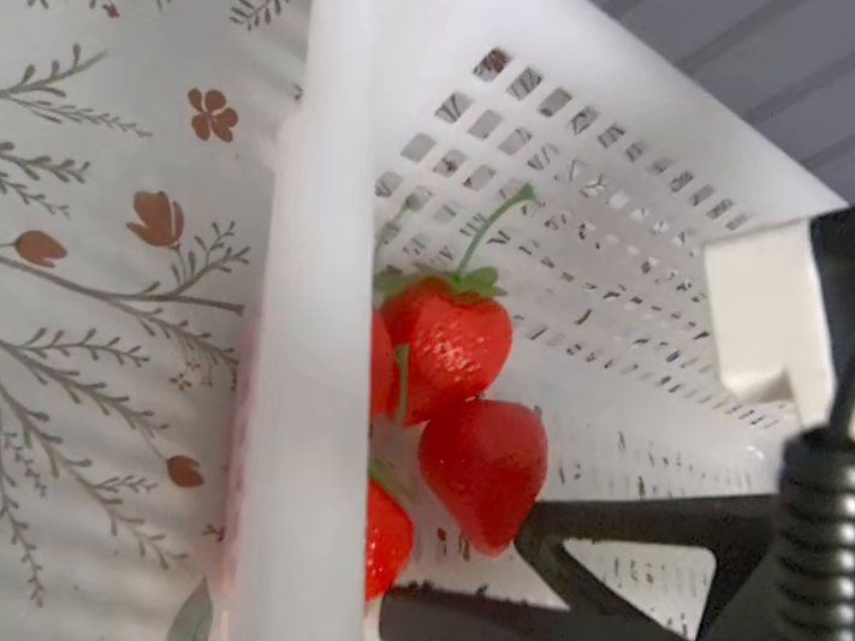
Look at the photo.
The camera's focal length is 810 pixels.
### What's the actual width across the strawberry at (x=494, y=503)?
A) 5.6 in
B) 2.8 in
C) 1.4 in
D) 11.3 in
C

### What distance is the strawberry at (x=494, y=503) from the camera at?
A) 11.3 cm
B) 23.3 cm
B

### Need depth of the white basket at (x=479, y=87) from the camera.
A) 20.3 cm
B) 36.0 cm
A

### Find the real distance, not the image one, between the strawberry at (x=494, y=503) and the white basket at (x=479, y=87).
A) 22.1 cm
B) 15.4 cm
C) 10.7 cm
C

